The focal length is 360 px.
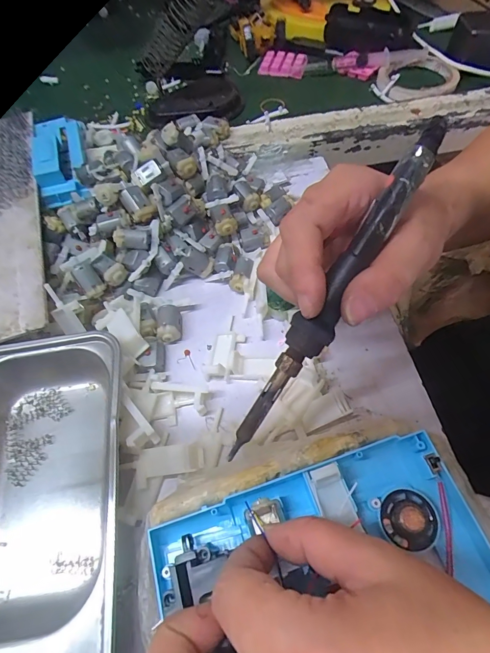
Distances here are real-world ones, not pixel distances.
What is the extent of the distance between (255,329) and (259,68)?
39.6cm

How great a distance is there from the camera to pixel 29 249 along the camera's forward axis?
11.49 inches

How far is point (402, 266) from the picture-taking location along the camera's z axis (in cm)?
17.0

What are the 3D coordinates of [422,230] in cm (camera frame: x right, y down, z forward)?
(8.9, -4.8, 18.1)

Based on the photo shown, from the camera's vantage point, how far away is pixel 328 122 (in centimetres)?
40.3

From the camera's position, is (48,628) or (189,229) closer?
(48,628)

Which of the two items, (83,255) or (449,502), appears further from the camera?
(83,255)

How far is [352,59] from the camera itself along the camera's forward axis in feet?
1.49

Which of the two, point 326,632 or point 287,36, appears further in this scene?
point 287,36

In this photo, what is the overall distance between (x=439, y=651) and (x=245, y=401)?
177 mm

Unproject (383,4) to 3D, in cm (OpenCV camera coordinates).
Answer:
(21.1, -49.0, 54.9)

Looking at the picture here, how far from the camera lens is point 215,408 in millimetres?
265

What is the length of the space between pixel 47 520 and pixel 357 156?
17.84 inches

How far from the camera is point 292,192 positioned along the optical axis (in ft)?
1.20

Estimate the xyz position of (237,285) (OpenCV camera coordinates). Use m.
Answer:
(-0.006, -0.034, 0.301)

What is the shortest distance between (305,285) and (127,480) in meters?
0.17

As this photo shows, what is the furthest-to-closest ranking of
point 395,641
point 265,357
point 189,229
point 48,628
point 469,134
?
point 469,134, point 189,229, point 265,357, point 48,628, point 395,641

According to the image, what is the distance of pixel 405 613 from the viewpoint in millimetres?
111

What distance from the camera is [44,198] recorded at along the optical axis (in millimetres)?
343

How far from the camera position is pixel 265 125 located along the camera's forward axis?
39.8 centimetres

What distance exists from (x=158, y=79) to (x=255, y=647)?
0.53m

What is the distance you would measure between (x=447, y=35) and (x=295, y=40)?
8.66 inches

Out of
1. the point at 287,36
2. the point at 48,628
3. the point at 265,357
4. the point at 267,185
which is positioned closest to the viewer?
the point at 48,628
